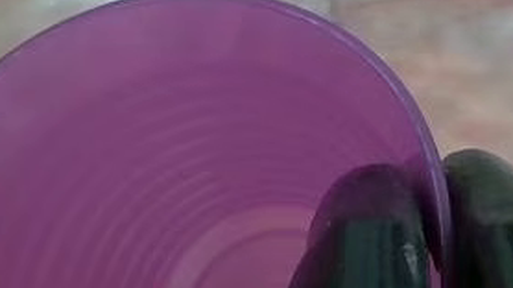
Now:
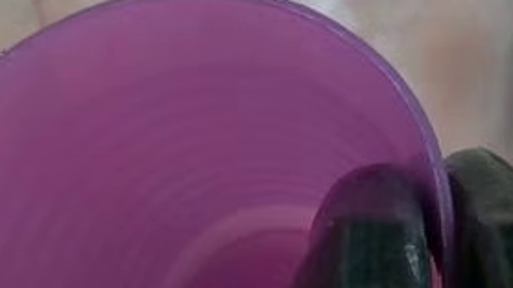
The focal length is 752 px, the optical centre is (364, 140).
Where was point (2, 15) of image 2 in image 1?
hidden
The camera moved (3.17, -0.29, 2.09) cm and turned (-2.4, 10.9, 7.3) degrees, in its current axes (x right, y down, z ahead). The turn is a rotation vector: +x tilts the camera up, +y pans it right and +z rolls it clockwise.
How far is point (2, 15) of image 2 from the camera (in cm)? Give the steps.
Match in image 1: hidden, so can't triangulate
Depth by eye ≈ 19.7 cm
